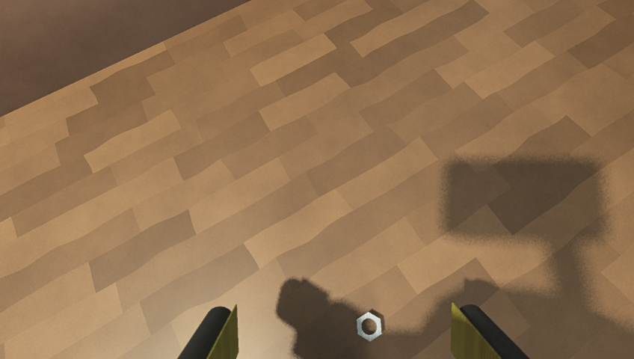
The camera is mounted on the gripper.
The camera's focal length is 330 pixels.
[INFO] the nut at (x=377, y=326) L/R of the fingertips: right
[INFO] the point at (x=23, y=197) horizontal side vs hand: left
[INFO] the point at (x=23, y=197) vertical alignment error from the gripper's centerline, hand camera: up: 4 cm
